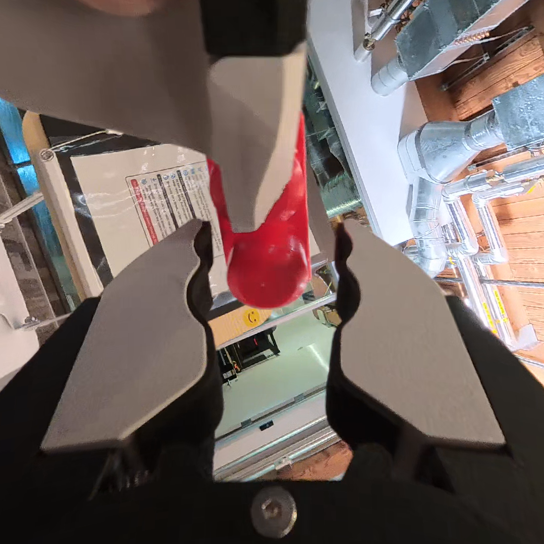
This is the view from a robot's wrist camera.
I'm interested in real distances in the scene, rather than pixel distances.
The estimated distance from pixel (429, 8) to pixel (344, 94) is 0.89 m.
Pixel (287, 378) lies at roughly 4.83 m from the camera.
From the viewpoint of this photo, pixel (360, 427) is 0.07 m away.
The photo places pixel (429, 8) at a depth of 2.12 m.
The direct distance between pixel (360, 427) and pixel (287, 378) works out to 4.92 m.
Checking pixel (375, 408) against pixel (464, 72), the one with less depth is pixel (375, 408).
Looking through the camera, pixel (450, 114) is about 3.16 m away.
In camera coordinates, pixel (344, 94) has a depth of 2.93 m.
